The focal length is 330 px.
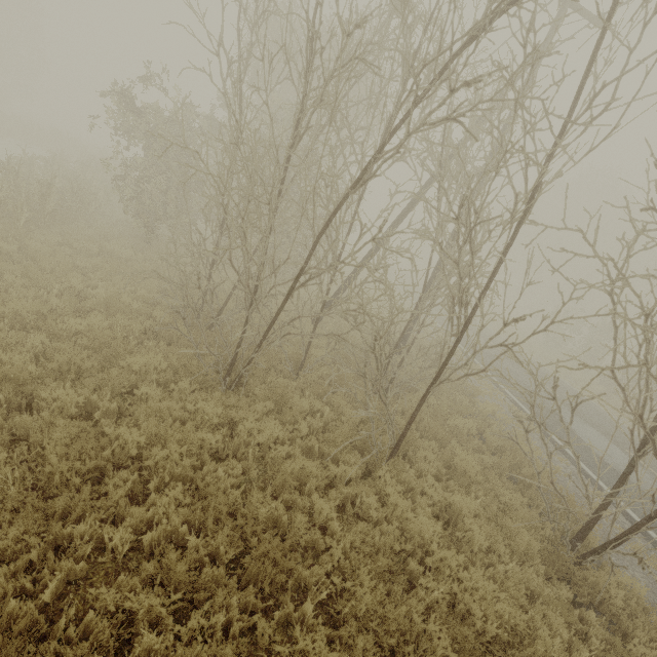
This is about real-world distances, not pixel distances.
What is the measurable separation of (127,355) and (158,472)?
2696 millimetres

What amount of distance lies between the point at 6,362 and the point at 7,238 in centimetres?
678

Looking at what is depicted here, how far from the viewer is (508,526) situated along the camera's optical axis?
6027 millimetres

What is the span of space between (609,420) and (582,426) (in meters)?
3.82

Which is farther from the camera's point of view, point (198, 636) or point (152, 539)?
point (152, 539)

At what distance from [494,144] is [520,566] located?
9297mm

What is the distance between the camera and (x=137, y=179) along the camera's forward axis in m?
12.7

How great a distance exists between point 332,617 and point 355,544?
88 cm

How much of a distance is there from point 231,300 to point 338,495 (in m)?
8.01

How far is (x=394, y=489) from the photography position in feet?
19.8

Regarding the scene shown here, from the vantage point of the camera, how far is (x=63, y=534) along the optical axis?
369cm

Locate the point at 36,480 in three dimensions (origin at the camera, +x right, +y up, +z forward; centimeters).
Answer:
(-380, -198, 428)

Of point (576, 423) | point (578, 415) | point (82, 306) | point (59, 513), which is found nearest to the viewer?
point (59, 513)

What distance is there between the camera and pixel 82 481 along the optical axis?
14.6 feet

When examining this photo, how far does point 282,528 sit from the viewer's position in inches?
190

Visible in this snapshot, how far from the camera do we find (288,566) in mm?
3998

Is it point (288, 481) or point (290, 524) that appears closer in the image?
point (290, 524)

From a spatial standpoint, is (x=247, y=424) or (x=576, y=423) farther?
(x=576, y=423)

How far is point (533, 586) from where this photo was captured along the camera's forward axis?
519cm

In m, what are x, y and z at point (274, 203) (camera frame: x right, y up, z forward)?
(-0.87, 2.01, 5.30)

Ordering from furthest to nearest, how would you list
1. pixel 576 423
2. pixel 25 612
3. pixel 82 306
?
pixel 576 423
pixel 82 306
pixel 25 612
